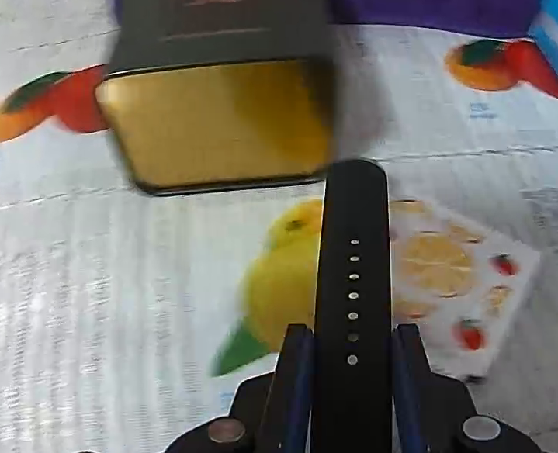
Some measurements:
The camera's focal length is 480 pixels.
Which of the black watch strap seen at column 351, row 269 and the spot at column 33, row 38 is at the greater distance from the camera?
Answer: spot at column 33, row 38
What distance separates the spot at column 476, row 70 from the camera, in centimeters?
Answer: 22.9
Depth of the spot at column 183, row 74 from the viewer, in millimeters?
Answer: 139
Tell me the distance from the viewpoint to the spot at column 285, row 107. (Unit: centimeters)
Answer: 15.4
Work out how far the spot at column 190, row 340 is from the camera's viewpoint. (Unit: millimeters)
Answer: 153
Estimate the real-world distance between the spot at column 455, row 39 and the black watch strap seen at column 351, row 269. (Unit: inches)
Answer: 7.0
